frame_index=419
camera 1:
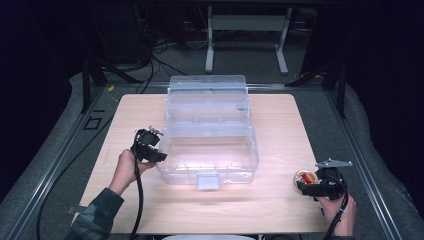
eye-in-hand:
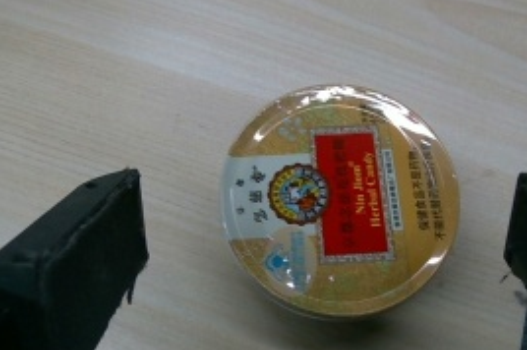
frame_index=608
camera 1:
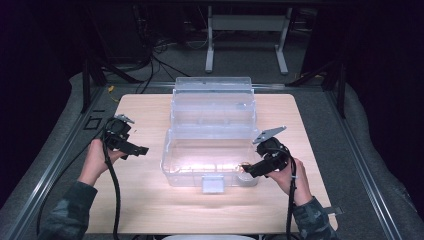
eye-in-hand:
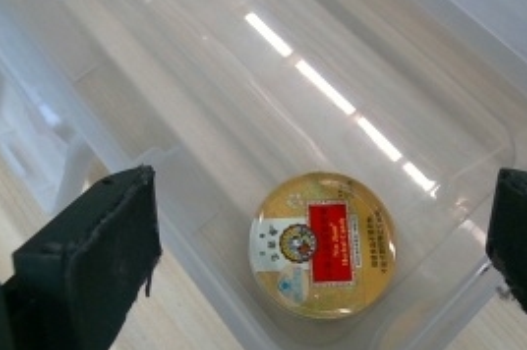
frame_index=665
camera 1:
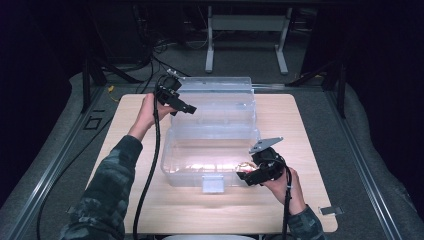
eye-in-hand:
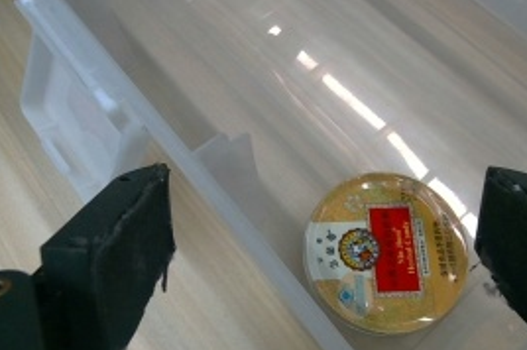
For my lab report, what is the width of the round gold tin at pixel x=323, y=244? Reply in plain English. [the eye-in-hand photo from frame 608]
To grasp the round gold tin at pixel x=323, y=244, the gripper must open about 6.5 cm.

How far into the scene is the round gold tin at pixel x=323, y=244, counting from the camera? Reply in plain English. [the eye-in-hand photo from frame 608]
Relative to the camera, the round gold tin at pixel x=323, y=244 sits at a depth of 19.7 cm.

